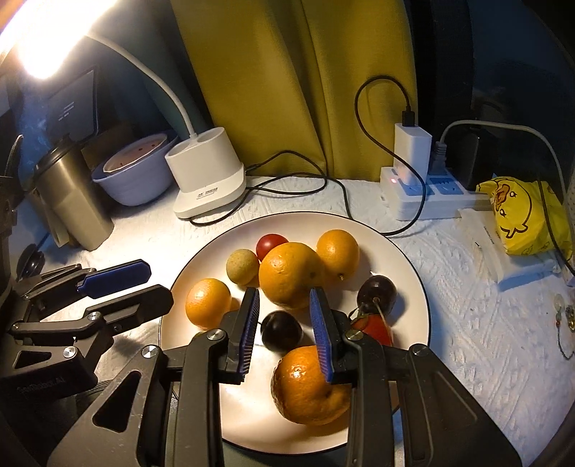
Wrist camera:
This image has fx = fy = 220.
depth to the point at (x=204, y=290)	139 mm.
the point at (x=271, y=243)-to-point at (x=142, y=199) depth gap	115 mm.
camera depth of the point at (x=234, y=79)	208 mm.
